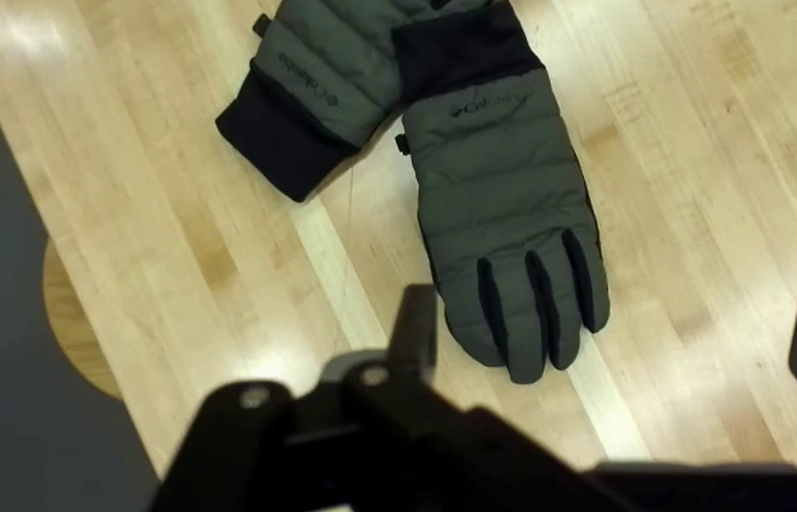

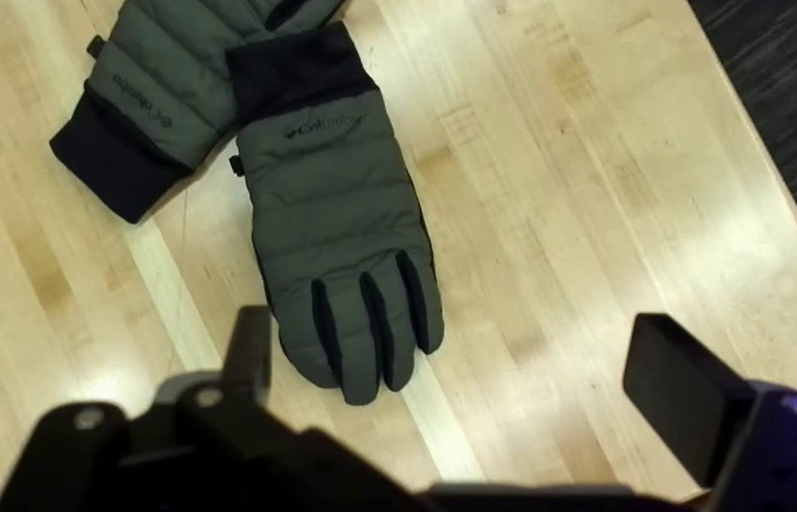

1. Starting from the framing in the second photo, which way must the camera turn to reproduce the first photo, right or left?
left
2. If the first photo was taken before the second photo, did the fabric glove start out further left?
no
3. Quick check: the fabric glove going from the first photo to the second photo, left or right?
left
